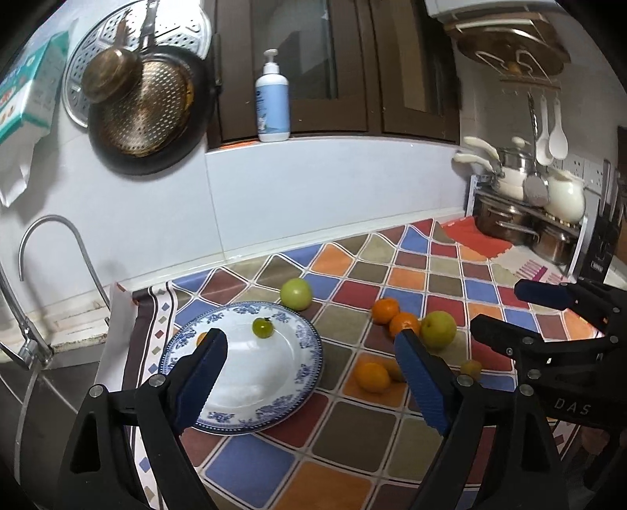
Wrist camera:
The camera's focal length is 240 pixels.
Q1. Seen from the camera, in which direction would pushing the pale green round fruit seen at (x=297, y=296) sideways never bring it nearer to the tiny orange fruit seen at (x=403, y=321): left or right?
A1. left

Q2. Spin the picture half a turn in its own plane. Which side of the pale green round fruit seen at (x=297, y=296) is the tiny orange fruit seen at (x=403, y=321) on then, left or right?
A2. left

